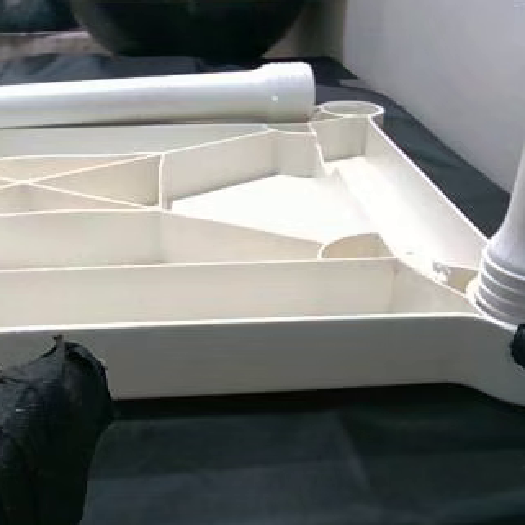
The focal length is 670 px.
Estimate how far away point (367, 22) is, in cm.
81.3
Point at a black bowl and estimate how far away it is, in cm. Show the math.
Location: (121, 26)
Endpoints: (72, 12), (287, 31)
Span in pixels = √((287 - 72)² + (31 - 12)²) = 216 px
True span ≈ 30.1 cm
Distance from the camera = focal length × true span / span in pixels = 670 × 30.1 / 216 = 93.4 cm
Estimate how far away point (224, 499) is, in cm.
22.3
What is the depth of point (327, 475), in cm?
23.3
